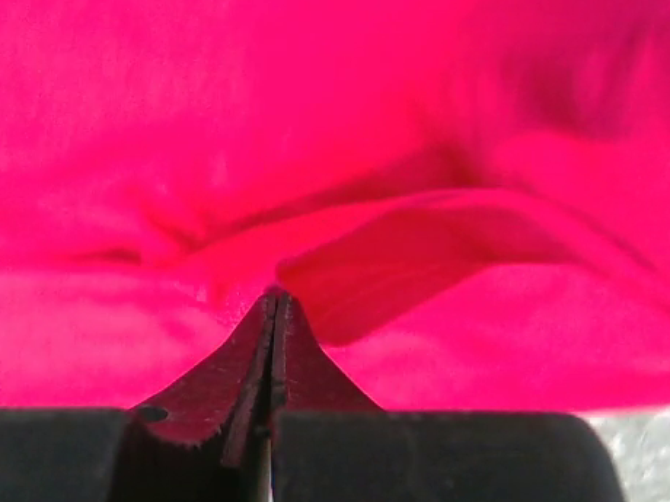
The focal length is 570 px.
lens-to-pixel [421, 207] distance - 19.3 centimetres
pixel [217, 16] camera depth - 16.0 centimetres
pixel [357, 74] camera distance - 16.9 centimetres
spatial distance pixel [421, 207] to pixel [645, 281] - 8.7 centimetres
pixel [659, 185] depth (from camera) - 19.0 centimetres
estimated depth of pixel [645, 281] - 20.9 centimetres
